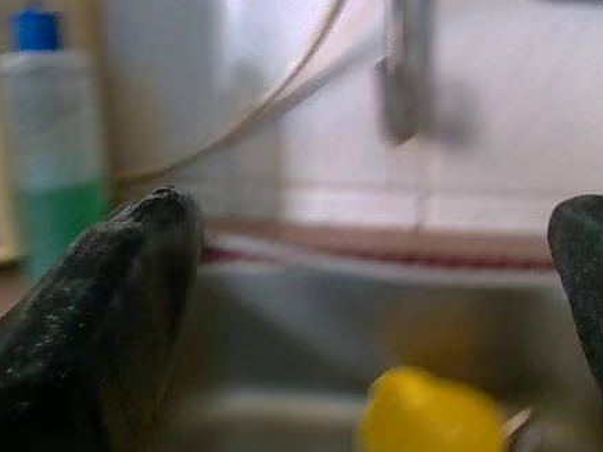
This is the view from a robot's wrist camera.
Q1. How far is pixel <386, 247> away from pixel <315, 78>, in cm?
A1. 16.9

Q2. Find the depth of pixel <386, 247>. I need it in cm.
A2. 49.7

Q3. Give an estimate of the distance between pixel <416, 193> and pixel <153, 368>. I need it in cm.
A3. 47.0

